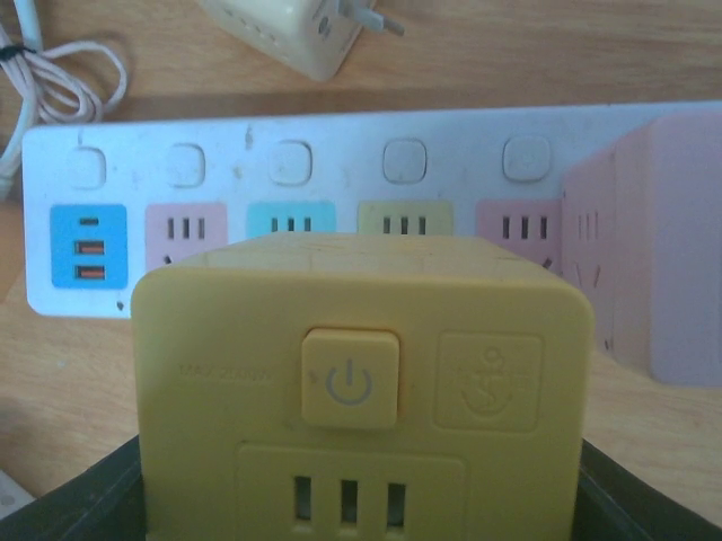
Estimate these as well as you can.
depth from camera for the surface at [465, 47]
18.2 centimeters

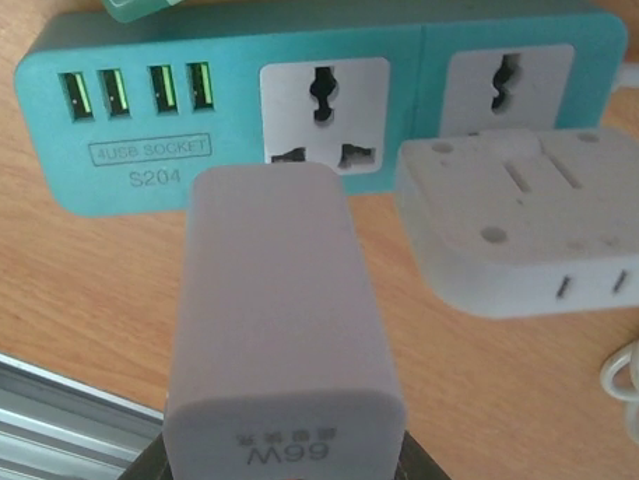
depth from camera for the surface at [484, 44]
14.3 centimeters

